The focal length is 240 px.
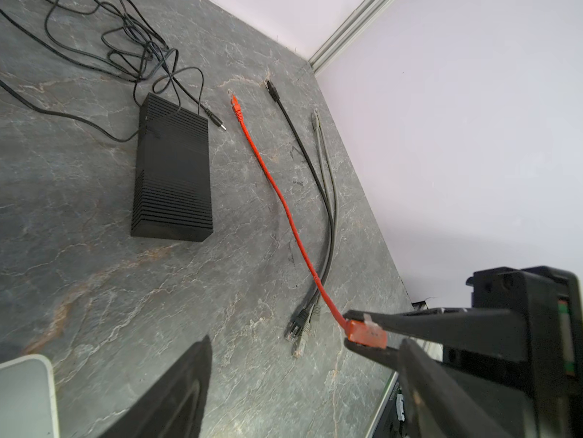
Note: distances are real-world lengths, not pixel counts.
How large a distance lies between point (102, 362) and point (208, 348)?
153 mm

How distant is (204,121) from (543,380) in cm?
33.8

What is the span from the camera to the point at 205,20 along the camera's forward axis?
1.379ft

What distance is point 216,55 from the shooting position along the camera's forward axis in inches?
16.00

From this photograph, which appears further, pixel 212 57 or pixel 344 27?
pixel 344 27

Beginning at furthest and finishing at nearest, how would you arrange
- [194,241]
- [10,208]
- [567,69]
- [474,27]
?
1. [474,27]
2. [567,69]
3. [194,241]
4. [10,208]

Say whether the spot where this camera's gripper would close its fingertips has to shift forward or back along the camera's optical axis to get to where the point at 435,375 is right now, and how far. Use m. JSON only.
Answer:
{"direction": "back", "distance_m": 0.017}

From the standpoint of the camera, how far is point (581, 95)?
1.454 ft

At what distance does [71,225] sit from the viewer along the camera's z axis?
0.20 m

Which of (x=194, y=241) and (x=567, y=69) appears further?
(x=567, y=69)

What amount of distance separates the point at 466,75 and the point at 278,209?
0.53 meters

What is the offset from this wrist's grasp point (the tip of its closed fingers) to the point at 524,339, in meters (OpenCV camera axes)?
(0.103, 0.001, 0.014)

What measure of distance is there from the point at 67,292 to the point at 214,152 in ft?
0.68

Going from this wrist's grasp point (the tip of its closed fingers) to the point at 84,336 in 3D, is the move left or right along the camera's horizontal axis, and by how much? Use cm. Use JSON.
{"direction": "left", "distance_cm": 15.1}

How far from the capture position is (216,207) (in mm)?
301

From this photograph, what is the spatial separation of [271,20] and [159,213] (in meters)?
0.56

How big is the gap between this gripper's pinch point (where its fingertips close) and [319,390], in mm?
267

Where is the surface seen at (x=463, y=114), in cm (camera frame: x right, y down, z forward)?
(39.9, -22.6, 55.5)

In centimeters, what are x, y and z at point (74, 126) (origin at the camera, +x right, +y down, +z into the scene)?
(-19.5, -7.7, 22.6)

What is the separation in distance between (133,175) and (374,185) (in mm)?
600

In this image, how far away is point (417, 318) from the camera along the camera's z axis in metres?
0.12

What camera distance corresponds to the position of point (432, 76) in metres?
0.58

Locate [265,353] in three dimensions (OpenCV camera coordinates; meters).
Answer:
(-0.029, 0.139, 0.277)

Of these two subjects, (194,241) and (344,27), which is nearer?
(194,241)

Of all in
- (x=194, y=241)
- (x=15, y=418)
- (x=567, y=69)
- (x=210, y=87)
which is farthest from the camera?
(x=567, y=69)

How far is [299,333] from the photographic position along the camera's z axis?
0.31 meters

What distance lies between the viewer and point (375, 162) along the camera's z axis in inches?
27.10
